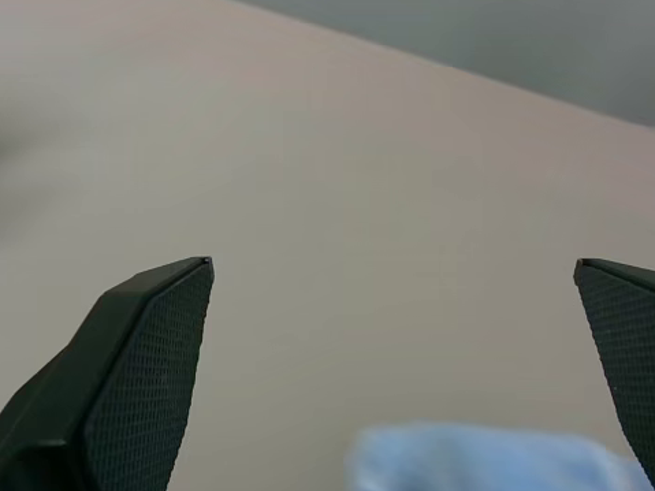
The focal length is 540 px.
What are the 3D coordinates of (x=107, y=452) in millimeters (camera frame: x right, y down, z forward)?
(-25, 23, 62)

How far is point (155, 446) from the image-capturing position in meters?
0.076

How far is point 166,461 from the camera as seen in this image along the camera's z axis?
0.080 m

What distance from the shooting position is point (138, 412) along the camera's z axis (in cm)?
7.0

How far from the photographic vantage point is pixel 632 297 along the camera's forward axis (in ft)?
0.278

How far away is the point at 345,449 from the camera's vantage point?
0.223 m

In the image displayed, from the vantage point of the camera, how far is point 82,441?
0.191 feet

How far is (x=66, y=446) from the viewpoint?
57 millimetres

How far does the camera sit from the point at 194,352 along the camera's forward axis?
9.5 cm

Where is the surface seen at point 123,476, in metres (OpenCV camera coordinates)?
(-0.024, 0.028, 0.066)

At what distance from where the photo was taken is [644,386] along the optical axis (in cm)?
8.2

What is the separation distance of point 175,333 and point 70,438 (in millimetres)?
28

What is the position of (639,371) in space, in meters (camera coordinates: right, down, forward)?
(0.048, 0.020, 0.083)
